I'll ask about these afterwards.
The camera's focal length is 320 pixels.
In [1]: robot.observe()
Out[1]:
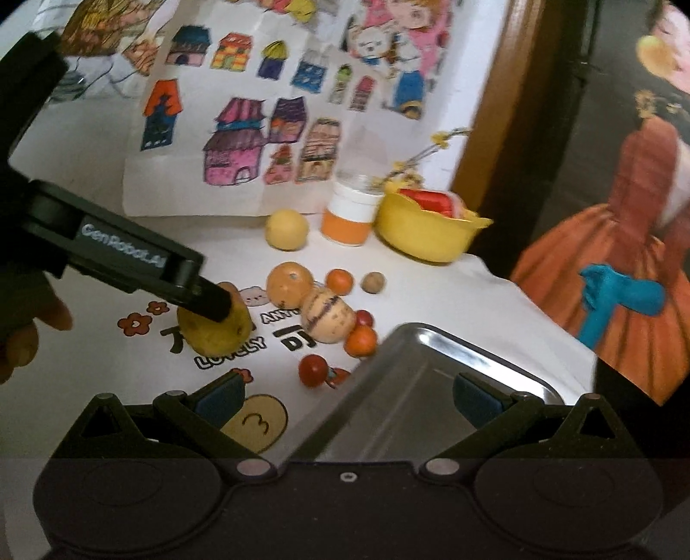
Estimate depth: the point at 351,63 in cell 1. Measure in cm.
38.5 cm
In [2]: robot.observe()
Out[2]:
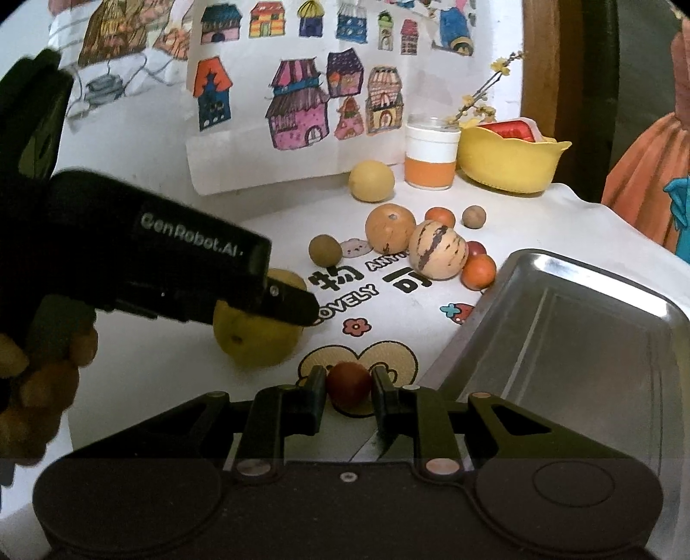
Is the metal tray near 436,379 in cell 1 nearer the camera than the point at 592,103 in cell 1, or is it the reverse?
The metal tray near 436,379 in cell 1
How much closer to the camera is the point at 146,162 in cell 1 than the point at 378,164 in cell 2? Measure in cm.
10.9 cm
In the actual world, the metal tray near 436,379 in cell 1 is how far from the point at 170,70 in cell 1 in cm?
42.1 cm
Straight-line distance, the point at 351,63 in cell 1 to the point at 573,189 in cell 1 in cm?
61.6 cm
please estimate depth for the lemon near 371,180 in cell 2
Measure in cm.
38.6 cm
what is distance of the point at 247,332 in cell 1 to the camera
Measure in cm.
23.2 cm
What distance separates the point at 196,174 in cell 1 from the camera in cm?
33.3 cm
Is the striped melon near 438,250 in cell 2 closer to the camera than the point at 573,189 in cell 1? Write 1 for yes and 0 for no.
1
